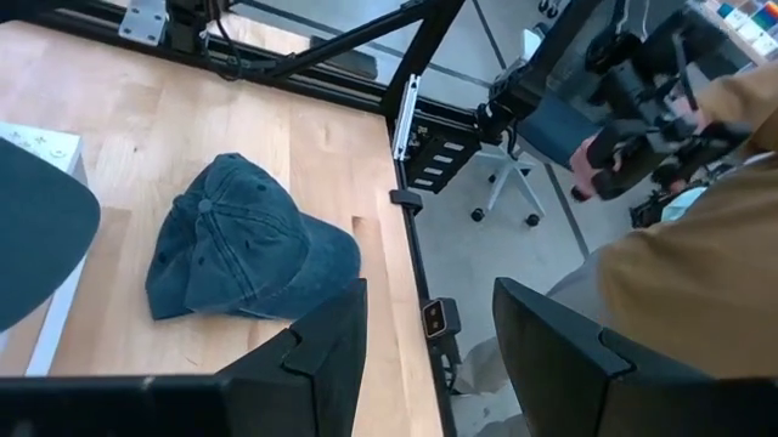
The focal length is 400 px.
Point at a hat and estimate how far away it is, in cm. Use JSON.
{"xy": [252, 260], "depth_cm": 42.7}
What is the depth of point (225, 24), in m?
0.713
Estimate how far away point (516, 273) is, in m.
1.945
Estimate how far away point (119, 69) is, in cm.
56.4
